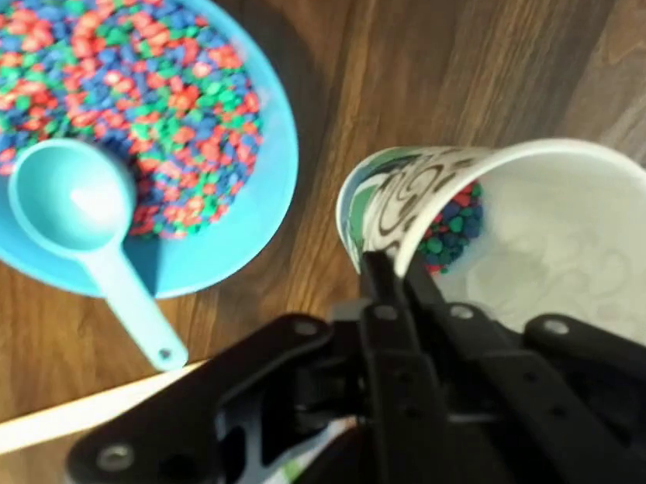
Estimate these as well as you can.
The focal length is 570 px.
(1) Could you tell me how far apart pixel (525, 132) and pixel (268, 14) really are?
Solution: ~165 mm.
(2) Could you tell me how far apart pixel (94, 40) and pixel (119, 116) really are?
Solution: ~39 mm.
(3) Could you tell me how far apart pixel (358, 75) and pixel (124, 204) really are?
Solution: ~143 mm.
